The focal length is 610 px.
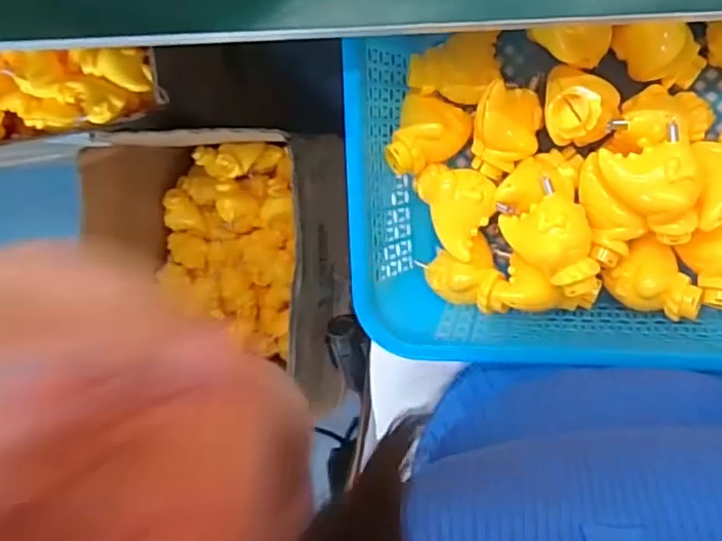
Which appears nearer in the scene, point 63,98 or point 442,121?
point 442,121

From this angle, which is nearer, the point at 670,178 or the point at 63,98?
the point at 670,178

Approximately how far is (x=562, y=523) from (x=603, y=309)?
25.3 centimetres

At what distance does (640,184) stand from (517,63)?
5.46 inches

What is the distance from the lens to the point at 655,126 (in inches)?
14.39

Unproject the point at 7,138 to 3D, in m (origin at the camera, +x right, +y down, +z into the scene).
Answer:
(-0.443, -0.176, 0.855)

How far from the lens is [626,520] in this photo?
21.1cm

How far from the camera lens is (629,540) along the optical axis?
20.5 cm

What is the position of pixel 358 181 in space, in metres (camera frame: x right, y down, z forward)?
(0.000, -0.061, 0.409)

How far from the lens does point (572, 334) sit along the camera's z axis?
41.9 cm

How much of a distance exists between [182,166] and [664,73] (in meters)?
0.800

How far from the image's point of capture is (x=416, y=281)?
465 mm

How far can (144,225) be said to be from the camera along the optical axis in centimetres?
95.3

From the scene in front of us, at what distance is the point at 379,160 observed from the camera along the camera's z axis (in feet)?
1.407

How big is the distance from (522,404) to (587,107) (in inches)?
7.35

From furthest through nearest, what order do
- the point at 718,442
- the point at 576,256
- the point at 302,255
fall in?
the point at 302,255
the point at 576,256
the point at 718,442

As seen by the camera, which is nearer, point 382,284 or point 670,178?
point 670,178

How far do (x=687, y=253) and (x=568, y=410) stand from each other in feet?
0.474

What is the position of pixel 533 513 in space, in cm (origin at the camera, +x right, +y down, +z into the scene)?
(6.3, 8.6, 22.3)

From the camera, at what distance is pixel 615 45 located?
0.383 meters

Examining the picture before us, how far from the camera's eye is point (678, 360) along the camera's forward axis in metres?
0.373

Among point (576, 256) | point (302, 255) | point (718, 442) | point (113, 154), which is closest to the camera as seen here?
point (718, 442)

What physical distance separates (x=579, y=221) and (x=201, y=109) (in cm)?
60.4
